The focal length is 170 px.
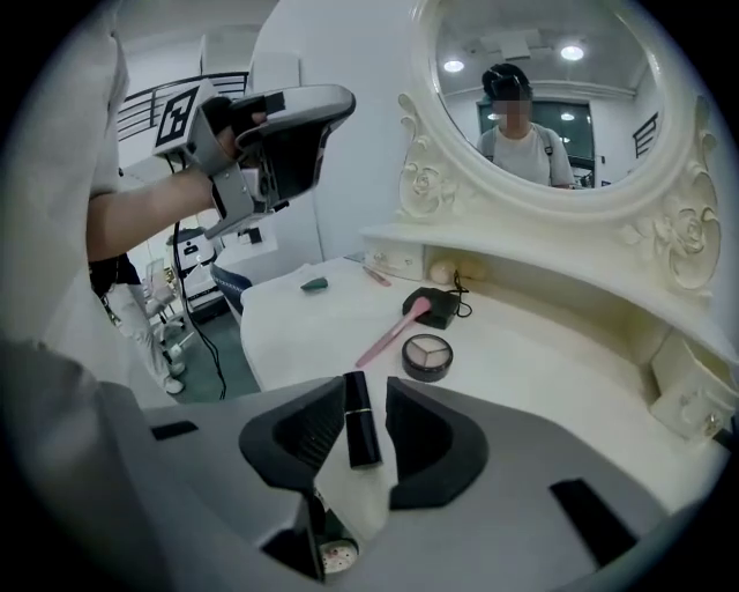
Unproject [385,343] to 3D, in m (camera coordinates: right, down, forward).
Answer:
(0.015, 0.056, 0.188)

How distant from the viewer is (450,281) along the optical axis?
0.30 metres

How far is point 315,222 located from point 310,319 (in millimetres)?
849

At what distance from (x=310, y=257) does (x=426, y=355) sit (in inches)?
38.75

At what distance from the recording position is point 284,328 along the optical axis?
0.24m

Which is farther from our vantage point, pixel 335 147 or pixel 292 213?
pixel 292 213

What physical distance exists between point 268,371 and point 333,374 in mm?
80

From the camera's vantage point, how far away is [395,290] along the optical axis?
317 millimetres

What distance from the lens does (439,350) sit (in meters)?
0.16

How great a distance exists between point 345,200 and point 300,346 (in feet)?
2.18

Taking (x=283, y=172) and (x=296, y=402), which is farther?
(x=283, y=172)

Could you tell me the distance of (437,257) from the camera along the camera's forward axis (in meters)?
0.31

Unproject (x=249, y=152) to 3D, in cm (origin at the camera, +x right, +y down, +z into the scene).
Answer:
(-10.4, -12.1, 10.6)

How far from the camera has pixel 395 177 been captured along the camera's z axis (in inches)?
17.78

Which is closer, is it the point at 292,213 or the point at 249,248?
the point at 292,213

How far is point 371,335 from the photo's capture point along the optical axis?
0.715 ft

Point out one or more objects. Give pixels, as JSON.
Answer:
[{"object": "black lipstick", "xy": [361, 430]}]

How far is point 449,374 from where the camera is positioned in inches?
6.09
